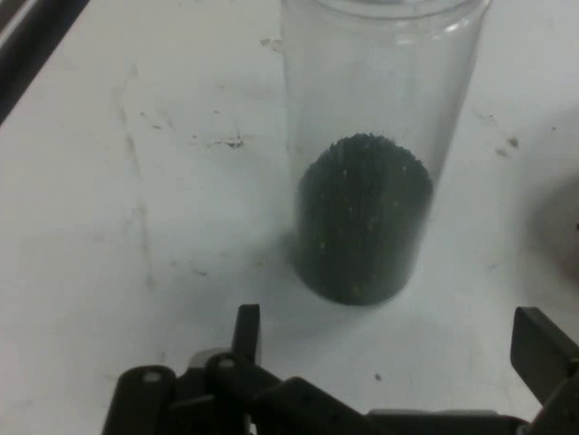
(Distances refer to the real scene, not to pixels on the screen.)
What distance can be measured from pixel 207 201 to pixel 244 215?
25 millimetres

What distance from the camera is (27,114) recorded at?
0.373 meters

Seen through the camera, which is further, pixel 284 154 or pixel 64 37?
pixel 64 37

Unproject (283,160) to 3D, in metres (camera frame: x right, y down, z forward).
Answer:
(-0.004, -0.034, 0.343)

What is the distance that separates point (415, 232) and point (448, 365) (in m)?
0.066

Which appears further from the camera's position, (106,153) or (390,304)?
(106,153)

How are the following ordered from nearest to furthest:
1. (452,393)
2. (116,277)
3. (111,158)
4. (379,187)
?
(379,187) < (452,393) < (116,277) < (111,158)

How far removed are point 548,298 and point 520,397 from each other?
55 mm

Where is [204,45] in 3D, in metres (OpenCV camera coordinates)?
(-0.061, -0.123, 0.408)

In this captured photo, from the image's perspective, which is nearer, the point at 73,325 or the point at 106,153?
the point at 73,325

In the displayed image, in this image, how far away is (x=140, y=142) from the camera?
1.169ft

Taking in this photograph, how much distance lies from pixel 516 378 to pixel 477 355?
19mm

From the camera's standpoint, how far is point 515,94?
0.368m

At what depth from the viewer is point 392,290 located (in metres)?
0.279

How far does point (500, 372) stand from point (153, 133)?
0.242 meters

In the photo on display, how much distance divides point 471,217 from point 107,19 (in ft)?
0.992

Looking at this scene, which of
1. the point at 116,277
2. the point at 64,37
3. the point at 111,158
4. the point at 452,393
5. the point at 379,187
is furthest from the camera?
the point at 64,37

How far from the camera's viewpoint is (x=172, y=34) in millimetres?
416

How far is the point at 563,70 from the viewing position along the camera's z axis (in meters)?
0.379

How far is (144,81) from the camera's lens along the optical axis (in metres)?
0.389

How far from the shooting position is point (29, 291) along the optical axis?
0.973 ft

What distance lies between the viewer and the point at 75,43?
41.3 cm

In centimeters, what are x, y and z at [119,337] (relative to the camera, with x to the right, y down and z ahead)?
(-8.3, 5.9, 27.9)
